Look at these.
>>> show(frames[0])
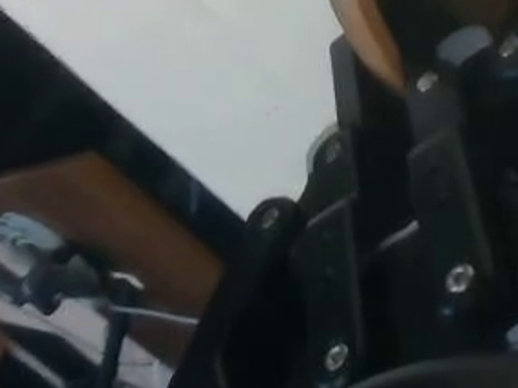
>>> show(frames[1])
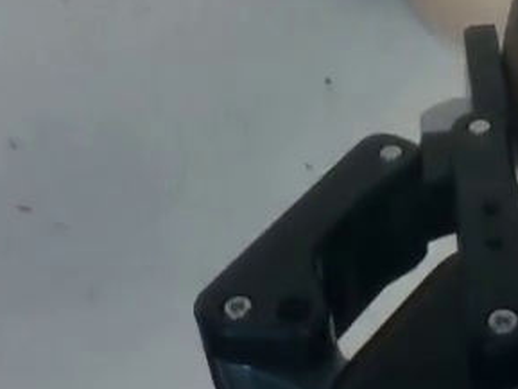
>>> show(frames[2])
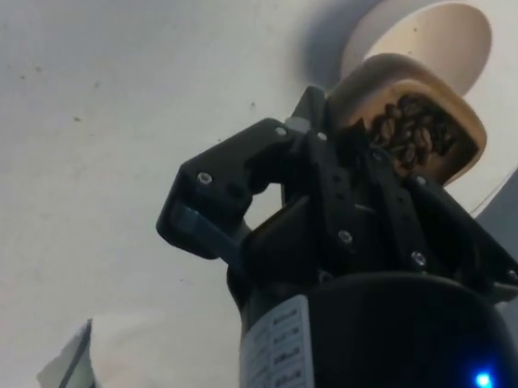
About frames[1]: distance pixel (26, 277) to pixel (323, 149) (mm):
147
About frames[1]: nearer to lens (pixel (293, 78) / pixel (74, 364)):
pixel (293, 78)
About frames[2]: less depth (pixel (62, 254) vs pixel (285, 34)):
pixel (285, 34)
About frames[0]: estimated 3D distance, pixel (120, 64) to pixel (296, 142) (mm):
120
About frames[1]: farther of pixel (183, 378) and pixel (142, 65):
pixel (183, 378)
